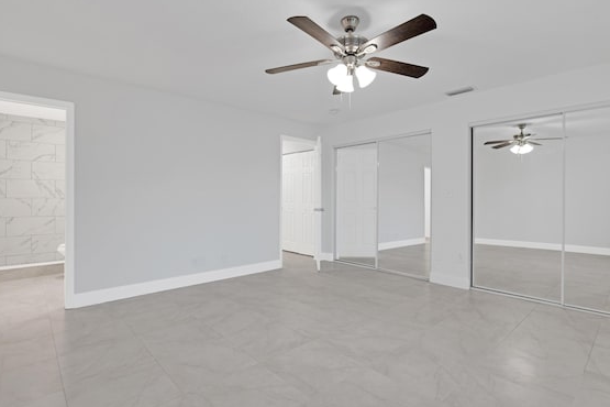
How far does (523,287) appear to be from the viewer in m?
4.22

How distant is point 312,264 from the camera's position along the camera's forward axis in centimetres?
616

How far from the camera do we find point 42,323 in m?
3.37

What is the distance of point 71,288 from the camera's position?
12.4ft

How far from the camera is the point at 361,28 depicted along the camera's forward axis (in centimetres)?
269

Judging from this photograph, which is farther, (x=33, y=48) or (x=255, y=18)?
(x=33, y=48)

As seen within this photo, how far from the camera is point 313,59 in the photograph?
335 cm

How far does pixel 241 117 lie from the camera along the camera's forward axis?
207 inches

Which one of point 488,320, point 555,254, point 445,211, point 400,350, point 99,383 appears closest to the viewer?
point 99,383

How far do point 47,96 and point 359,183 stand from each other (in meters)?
4.69

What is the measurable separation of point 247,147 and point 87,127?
220 centimetres

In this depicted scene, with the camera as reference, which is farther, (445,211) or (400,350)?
(445,211)

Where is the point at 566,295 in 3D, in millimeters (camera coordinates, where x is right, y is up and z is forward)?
(3130, -1092, 3852)

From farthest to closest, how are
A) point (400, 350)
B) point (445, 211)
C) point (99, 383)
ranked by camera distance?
point (445, 211), point (400, 350), point (99, 383)

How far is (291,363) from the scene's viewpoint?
2514mm

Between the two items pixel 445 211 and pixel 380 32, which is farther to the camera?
pixel 445 211

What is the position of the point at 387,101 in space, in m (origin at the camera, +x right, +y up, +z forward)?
(1.24, 1.52, 4.79)

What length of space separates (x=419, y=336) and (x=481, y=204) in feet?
8.04

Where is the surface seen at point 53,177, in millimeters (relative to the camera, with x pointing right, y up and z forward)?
(-4449, 465, 5833)

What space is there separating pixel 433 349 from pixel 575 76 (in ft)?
11.3

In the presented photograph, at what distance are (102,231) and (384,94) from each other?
4.01 meters

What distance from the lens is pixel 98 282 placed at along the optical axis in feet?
12.9

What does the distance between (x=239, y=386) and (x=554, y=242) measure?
159 inches
